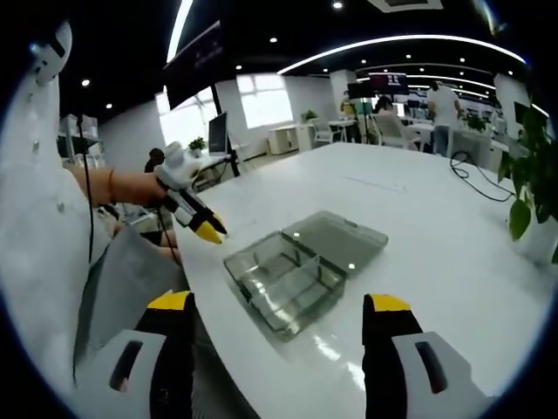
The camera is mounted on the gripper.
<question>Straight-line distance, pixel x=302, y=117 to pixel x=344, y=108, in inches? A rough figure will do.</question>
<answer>Close to 40 inches.</answer>
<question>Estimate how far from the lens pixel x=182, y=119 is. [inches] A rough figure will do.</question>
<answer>Somewhere near 150 inches.</answer>
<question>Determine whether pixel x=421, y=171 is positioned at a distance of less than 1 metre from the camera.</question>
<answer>Yes.</answer>
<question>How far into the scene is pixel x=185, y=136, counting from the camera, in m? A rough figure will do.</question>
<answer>3.97 metres, roughly.</answer>
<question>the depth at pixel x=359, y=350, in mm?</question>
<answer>That's 159 millimetres.</answer>
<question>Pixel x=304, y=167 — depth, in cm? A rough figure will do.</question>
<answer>Somewhere near 84 centimetres.</answer>
